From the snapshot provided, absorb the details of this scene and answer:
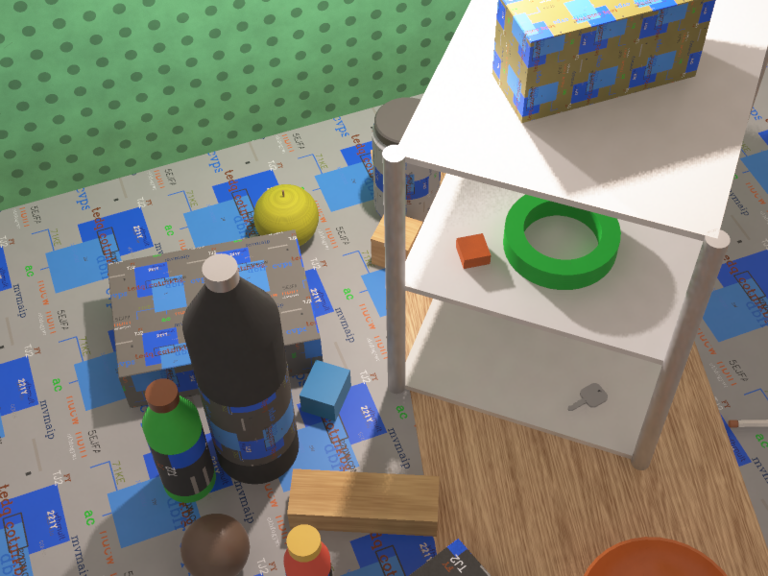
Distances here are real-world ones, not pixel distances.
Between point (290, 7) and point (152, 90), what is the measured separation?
0.683ft

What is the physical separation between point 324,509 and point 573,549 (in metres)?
0.252

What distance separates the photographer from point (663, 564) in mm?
1107

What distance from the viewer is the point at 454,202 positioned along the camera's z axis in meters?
1.165

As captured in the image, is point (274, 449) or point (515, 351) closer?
point (274, 449)

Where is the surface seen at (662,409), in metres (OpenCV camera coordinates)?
(0.267, 0.116, 1.089)

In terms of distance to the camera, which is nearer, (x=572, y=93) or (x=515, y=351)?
(x=572, y=93)

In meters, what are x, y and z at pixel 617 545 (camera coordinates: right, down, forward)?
(0.226, 0.249, 1.098)

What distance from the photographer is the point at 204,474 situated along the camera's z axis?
3.773 feet

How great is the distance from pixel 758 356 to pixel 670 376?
0.276 meters

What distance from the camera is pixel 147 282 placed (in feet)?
4.156

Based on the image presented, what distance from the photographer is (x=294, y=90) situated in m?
1.556

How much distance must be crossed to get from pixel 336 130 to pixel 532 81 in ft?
1.916

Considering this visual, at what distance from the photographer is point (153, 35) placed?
4.594 feet

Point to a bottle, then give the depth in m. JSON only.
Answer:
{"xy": [306, 553], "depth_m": 0.995}

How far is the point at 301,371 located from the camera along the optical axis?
4.132 ft

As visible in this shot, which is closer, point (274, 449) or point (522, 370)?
point (274, 449)

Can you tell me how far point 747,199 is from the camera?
4.628 ft
